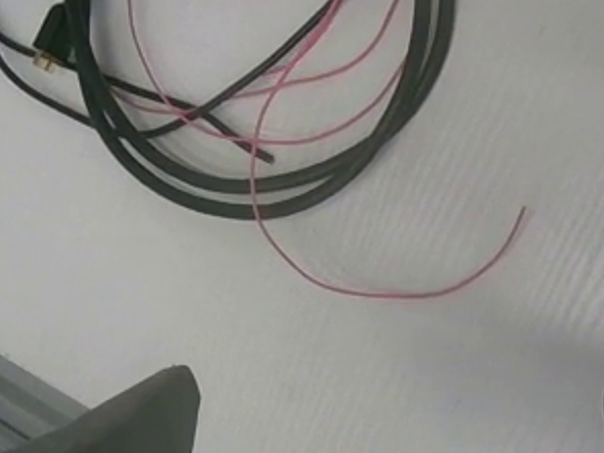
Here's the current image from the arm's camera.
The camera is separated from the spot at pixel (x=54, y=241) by 34.0 centimeters.
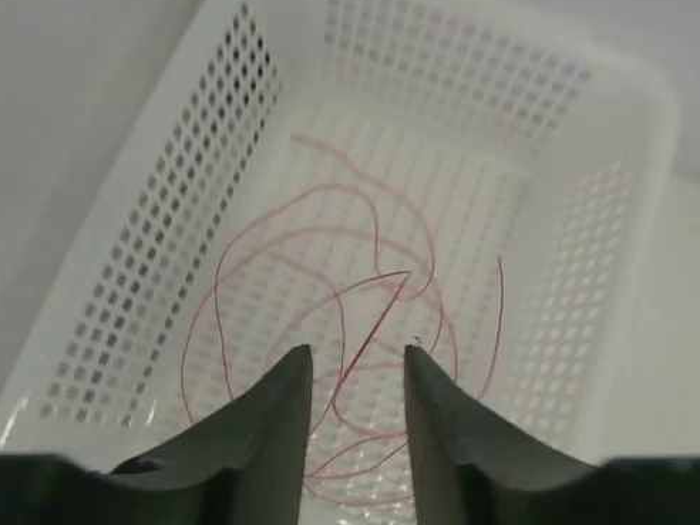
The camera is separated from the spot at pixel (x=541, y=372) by 30.8 centimeters.
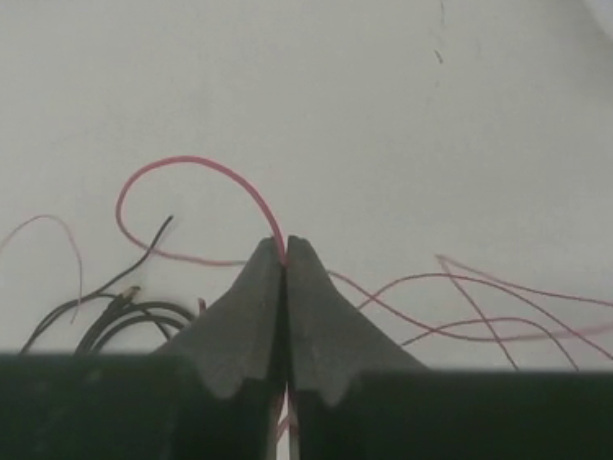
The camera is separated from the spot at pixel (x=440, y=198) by 46.8 centimeters.
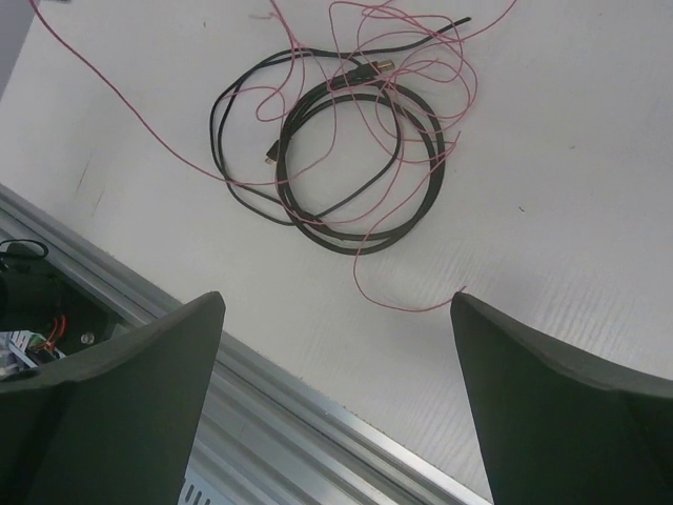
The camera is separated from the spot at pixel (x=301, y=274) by 36.4 centimeters.
